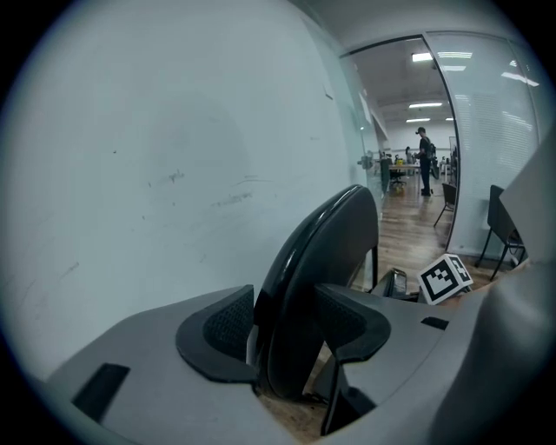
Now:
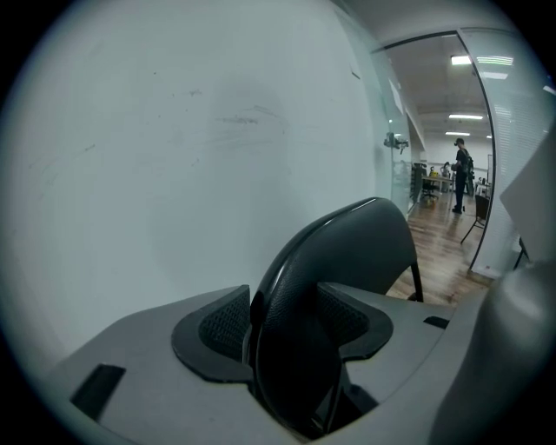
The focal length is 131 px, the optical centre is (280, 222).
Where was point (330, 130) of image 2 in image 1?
[314, 173]
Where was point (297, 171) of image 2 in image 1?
[292, 228]
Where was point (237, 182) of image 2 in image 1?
[245, 260]
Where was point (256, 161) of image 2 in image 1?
[257, 235]
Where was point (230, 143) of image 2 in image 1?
[231, 228]
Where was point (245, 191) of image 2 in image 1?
[253, 265]
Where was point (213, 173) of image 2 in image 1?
[222, 262]
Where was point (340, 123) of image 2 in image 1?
[321, 161]
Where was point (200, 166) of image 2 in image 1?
[208, 260]
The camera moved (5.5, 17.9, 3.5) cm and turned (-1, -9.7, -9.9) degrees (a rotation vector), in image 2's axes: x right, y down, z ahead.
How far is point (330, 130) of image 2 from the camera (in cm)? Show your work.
In image 1: (314, 173)
Lens distortion: too large to triangulate
Depth by eye ≈ 42.1 cm
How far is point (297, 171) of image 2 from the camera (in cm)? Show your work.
In image 1: (292, 228)
Lens distortion: small
With the camera's turn undone = (292, 228) rotated by (1, 9.7, 9.9) degrees = (314, 230)
Shift in y = 230 - 171 = 59 px
Pixels from centre = 230 - 222 = 8 px
Depth = (focal length · move down - pixels from centre · move ahead) / shift = (131 · 17.9 - 8 · 3.5) / 59 = (2344.9 - 28) / 59 = 2316.9 / 59 = 39.3 cm
